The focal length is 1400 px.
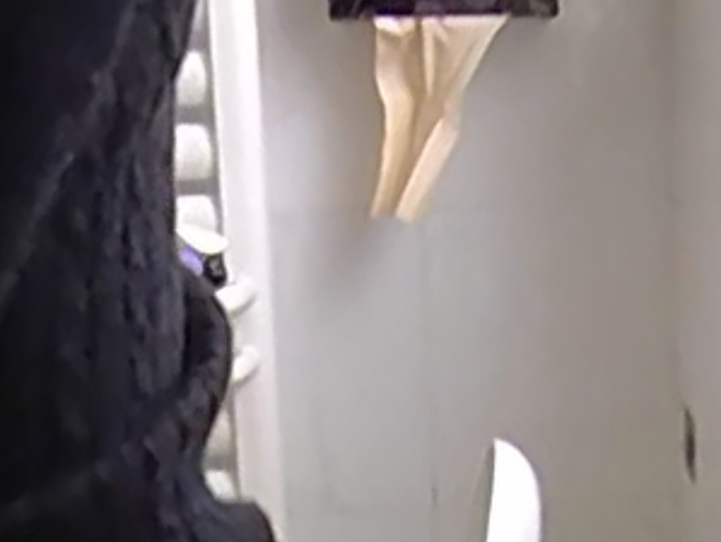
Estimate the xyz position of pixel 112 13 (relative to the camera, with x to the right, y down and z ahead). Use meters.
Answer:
(-0.038, -0.040, 0.225)

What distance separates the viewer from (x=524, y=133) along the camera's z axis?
139.1 cm

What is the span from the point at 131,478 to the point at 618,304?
98.8cm

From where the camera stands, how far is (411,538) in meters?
1.330

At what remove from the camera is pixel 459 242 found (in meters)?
1.387

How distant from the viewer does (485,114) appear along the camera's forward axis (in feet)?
4.594

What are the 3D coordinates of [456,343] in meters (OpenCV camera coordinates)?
(0.094, 0.071, 1.368)

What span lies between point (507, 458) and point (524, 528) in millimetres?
50

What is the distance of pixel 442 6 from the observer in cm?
113.6

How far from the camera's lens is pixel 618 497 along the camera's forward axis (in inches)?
48.58

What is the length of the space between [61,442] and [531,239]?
3.515 feet

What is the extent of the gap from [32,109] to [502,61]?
118.6 centimetres

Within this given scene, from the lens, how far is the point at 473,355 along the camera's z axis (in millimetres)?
1356

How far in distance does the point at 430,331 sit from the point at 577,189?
20.3 centimetres

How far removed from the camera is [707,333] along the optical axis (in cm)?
116.0

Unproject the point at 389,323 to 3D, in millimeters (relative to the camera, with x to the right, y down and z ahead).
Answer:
(29, 53, 1402)

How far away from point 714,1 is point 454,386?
1.507ft

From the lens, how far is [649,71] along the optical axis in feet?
4.156
